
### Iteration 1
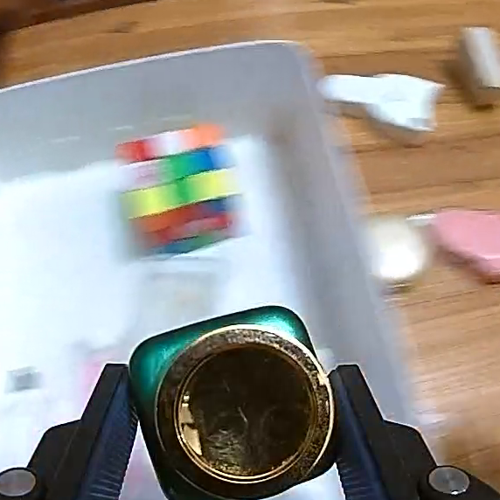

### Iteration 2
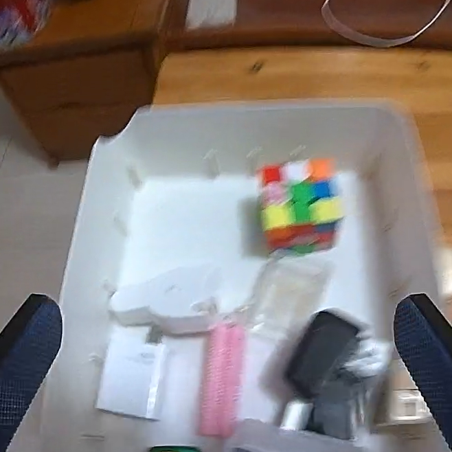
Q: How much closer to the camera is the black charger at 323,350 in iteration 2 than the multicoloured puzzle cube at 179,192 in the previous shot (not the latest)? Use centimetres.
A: 4.9 cm.
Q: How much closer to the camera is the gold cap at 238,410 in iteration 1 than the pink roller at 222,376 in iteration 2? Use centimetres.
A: 17.5 cm.
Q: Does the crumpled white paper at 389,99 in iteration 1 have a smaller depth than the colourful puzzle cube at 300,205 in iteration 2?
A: No.
